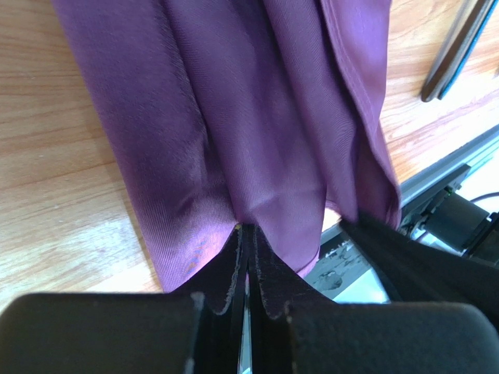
**Is the separation between the cloth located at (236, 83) and the tool tip below 5 inches? (yes/no)**
yes

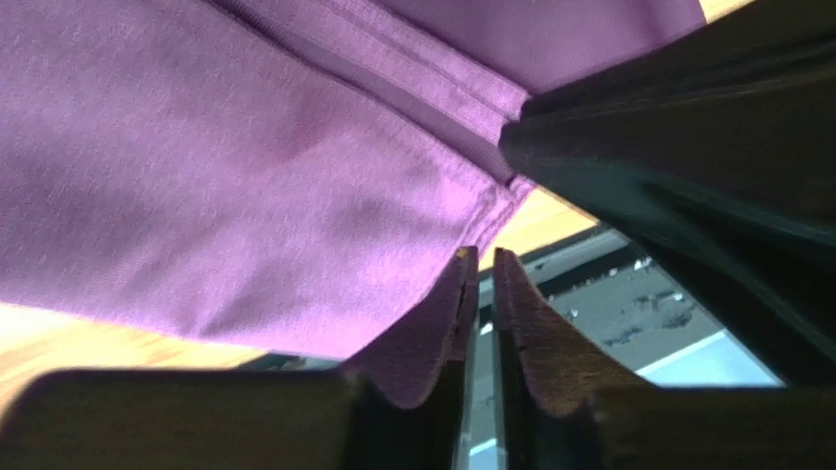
**Is the separation between the cloth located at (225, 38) and the tool tip below 2 inches? (yes/no)**
no

